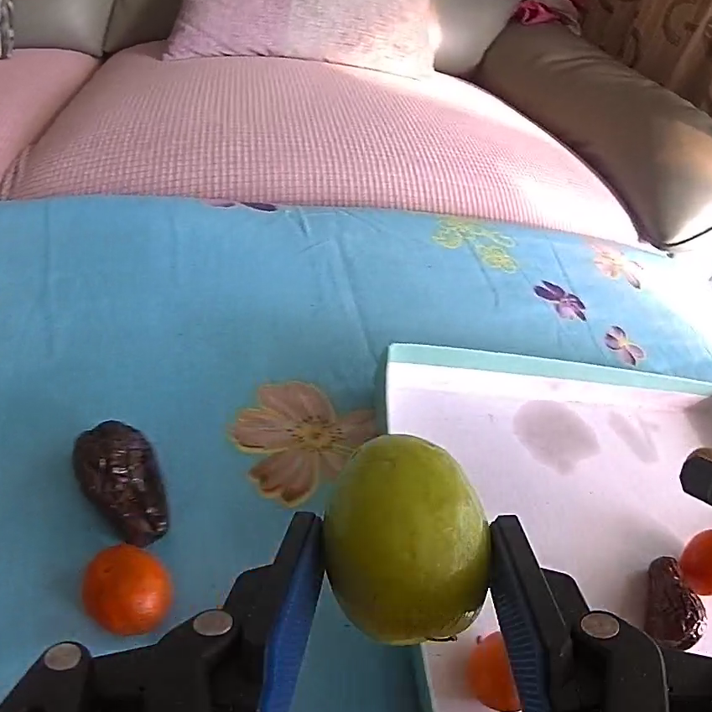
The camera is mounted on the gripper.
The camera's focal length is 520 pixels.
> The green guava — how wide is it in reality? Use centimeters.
3.7
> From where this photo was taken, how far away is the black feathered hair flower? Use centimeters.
black feathered hair flower not visible
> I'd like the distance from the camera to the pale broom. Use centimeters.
no pale broom in view
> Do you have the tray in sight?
yes
